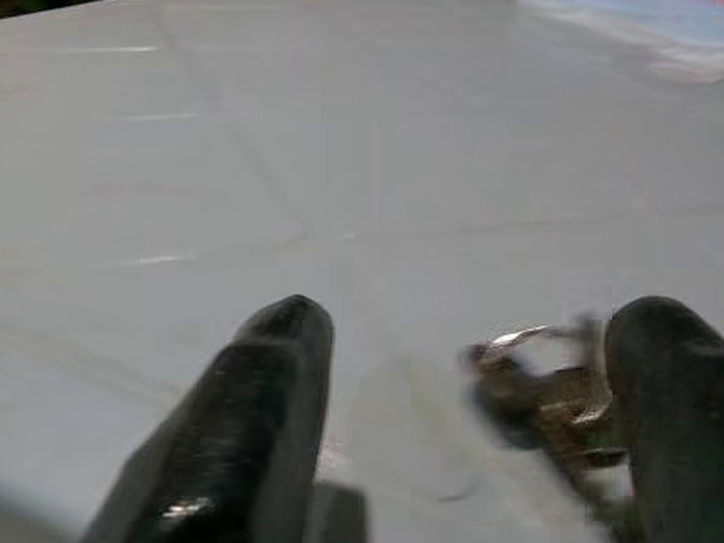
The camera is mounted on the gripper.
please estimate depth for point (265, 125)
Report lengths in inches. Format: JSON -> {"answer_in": 10}
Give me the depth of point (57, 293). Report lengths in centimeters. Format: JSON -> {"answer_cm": 16}
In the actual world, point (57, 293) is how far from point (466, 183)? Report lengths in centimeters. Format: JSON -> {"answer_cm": 13}
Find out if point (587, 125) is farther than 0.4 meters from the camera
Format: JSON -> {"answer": false}
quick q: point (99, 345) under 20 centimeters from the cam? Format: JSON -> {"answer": true}
